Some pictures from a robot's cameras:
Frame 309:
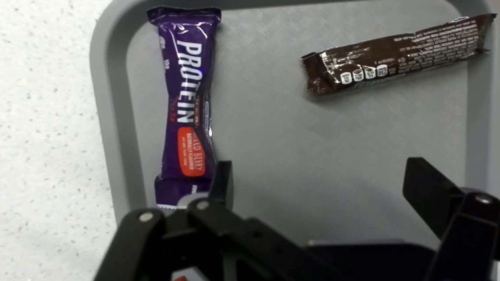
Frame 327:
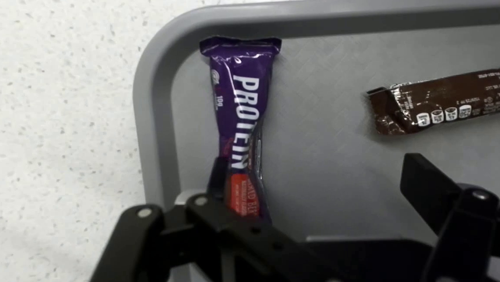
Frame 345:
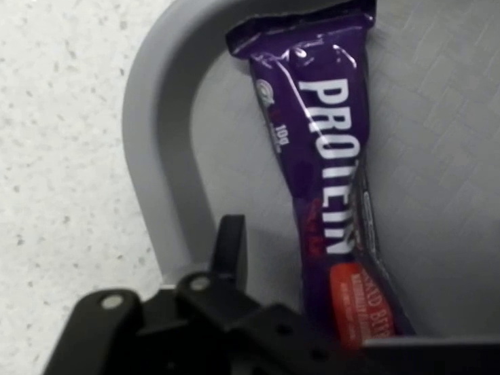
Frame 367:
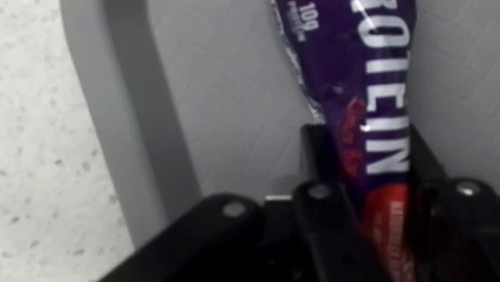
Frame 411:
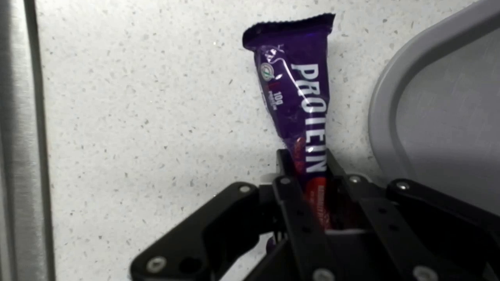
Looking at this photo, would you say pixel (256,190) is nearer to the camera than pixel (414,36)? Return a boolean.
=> True
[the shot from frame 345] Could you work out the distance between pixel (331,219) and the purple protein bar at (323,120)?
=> 31 millimetres.
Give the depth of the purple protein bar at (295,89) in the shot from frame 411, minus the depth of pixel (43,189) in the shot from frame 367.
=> -50 millimetres.
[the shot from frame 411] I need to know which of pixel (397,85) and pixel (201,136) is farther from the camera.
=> Pixel (201,136).
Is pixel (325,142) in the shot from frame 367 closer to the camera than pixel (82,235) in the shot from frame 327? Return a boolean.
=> True
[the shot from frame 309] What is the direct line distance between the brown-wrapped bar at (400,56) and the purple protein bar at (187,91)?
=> 148 millimetres.
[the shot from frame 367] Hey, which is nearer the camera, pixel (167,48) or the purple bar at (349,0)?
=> The purple bar at (349,0).
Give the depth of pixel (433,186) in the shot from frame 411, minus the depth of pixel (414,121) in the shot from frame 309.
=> -71 millimetres.
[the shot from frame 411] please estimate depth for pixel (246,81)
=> 186 millimetres.
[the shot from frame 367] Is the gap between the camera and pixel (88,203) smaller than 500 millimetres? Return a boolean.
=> True
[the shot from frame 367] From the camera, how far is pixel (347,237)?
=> 105 millimetres.
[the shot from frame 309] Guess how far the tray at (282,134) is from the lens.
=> 255 millimetres.
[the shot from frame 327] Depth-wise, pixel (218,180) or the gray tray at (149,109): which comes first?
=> Pixel (218,180).
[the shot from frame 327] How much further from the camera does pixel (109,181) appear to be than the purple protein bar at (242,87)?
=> 35 millimetres.
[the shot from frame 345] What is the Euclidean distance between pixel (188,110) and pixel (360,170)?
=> 66 millimetres.
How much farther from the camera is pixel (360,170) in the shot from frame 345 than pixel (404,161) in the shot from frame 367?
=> 22 millimetres.
